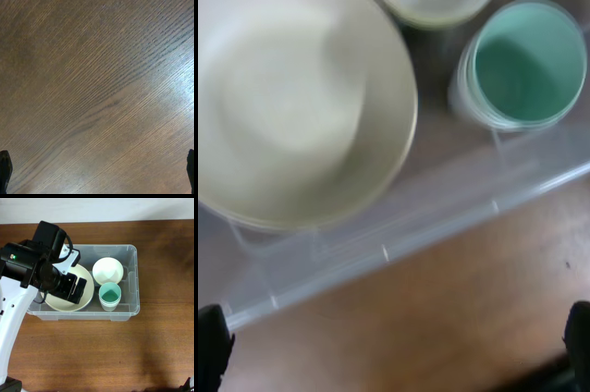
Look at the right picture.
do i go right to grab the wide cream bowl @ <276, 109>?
no
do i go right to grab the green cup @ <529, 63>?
yes
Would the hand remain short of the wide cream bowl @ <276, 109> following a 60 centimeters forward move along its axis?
no
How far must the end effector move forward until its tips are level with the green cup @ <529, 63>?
roughly 23.8 centimeters
